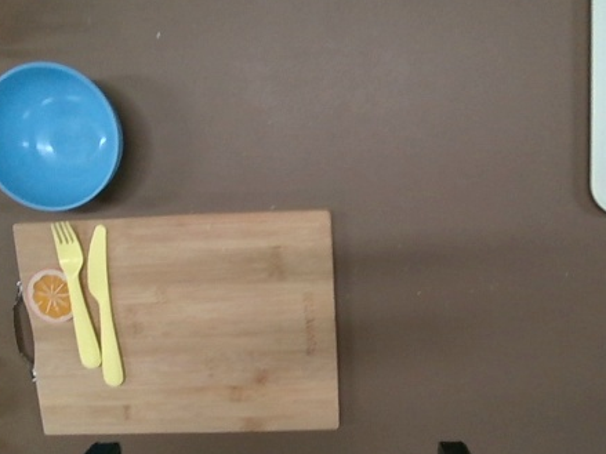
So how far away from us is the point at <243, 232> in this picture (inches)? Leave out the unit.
21.6
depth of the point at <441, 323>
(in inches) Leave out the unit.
22.1
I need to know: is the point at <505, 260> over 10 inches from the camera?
yep
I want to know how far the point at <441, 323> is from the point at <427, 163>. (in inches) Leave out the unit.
6.7
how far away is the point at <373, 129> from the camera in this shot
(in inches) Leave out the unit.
21.2
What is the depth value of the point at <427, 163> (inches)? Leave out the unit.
21.3
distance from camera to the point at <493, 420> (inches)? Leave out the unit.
22.5
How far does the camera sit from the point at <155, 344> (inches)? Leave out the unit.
22.4
